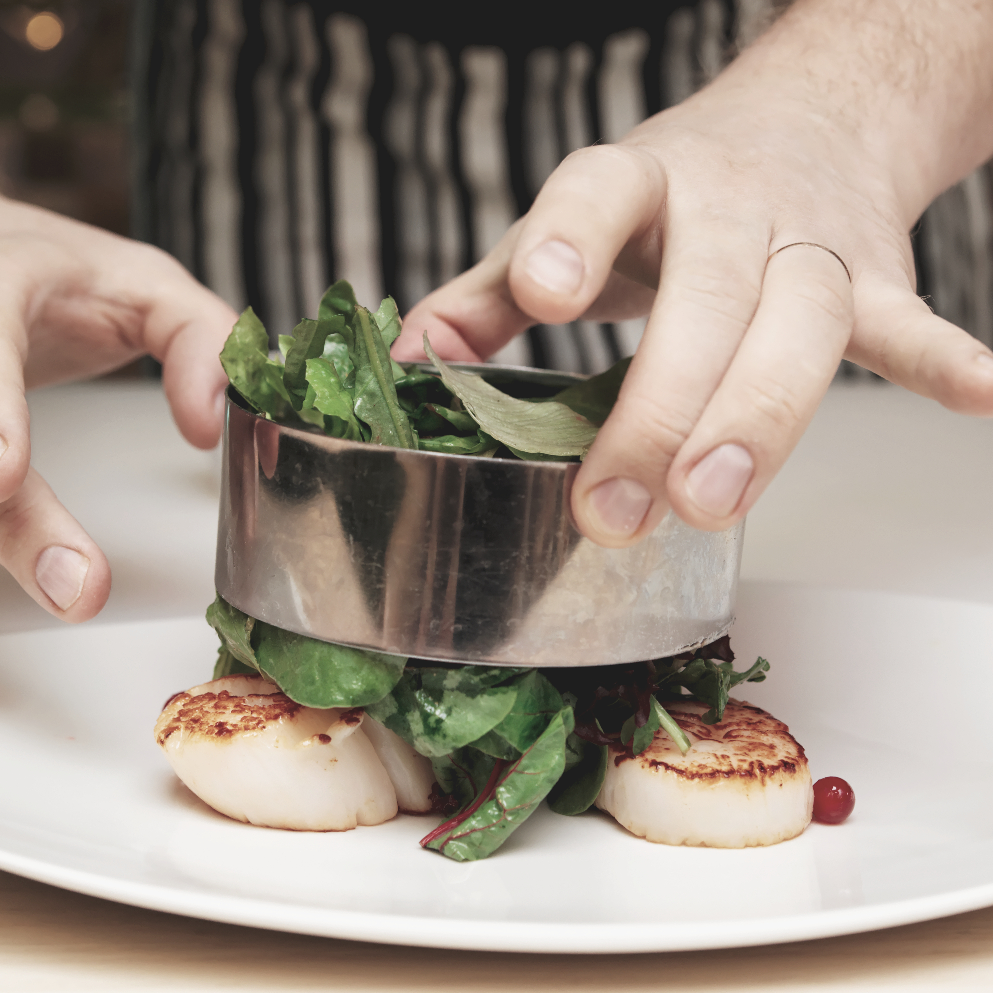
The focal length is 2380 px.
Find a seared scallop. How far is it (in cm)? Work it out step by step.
Location: (275, 758)
Edge pixels: (160, 717), (396, 800)
Apparent size = sqrt((396 - 160)**2 + (800 - 717)**2) = 250 px
True size ~ 4.4 cm
Distance = focal length * true size / apparent size = 2380 * 4.4 / 250 = 41.9 cm
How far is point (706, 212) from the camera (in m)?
0.42
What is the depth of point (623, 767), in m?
0.42
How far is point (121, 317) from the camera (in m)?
0.55
